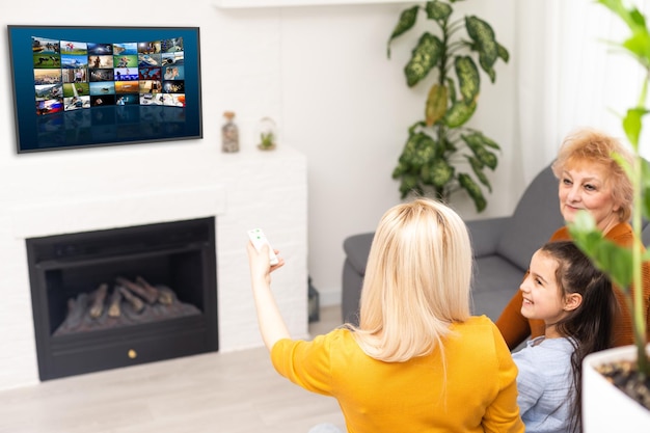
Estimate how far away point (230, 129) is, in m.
3.830
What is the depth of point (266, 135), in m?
3.943
